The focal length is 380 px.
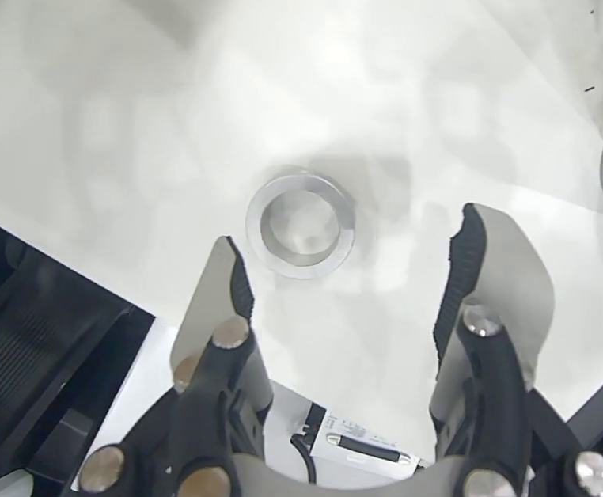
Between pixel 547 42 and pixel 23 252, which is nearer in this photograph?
pixel 547 42

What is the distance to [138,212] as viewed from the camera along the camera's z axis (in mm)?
201

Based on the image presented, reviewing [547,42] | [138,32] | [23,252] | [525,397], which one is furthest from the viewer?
[23,252]

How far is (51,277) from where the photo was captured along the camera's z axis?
0.610m

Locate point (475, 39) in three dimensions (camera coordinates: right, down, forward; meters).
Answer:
(0.072, -0.089, 0.145)

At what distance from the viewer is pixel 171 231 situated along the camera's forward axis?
0.201 m

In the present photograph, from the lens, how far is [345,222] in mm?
178

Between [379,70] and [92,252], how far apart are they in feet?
0.561

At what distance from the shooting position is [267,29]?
16.1 cm

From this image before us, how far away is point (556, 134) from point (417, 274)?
9.1cm

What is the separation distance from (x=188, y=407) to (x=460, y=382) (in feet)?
0.184

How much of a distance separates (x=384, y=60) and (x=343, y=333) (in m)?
0.135

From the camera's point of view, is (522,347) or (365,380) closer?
(522,347)

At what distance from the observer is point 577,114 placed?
0.144m

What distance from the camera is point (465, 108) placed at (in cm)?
15.4

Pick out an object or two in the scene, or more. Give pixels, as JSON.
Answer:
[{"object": "ring", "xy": [302, 221]}]

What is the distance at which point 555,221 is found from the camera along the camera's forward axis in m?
0.161

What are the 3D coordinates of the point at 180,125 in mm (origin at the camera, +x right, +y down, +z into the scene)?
(-56, -57, 182)
